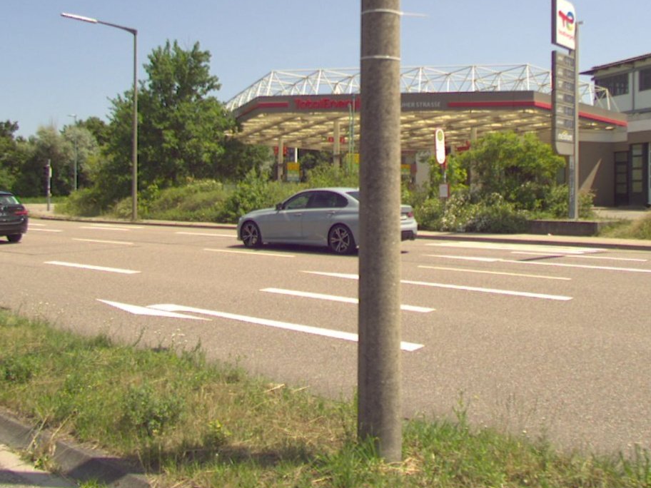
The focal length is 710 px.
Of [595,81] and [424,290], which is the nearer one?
[424,290]

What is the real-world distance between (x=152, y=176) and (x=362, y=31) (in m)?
35.7

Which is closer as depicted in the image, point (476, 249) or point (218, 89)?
point (476, 249)

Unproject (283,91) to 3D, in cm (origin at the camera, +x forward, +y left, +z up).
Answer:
(3719, 224, 786)

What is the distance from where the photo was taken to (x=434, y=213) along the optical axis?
14.9m

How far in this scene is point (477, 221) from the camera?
22.6 meters

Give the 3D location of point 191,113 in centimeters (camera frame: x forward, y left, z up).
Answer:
(3869, 739, 701)

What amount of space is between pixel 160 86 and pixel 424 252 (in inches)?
1025

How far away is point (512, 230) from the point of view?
21.8 metres

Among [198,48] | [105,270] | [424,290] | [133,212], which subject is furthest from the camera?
[198,48]

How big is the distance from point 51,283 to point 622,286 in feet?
28.3

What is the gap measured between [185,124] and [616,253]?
2538cm

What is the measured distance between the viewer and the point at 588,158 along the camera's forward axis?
4058 cm

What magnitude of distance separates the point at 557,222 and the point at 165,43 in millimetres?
27167

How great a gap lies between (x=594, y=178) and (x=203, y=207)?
74.9 ft

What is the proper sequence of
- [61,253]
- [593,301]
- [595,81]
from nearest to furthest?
[593,301] → [61,253] → [595,81]

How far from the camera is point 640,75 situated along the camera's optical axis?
6748 centimetres

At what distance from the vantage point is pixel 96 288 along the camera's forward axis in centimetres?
1053

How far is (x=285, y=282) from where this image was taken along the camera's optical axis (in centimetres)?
1099

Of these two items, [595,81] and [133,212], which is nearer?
[133,212]

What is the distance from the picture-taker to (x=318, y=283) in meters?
10.9

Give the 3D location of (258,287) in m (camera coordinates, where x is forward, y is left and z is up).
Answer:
(10.54, 1.00, -0.60)

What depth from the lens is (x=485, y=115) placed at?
33740mm
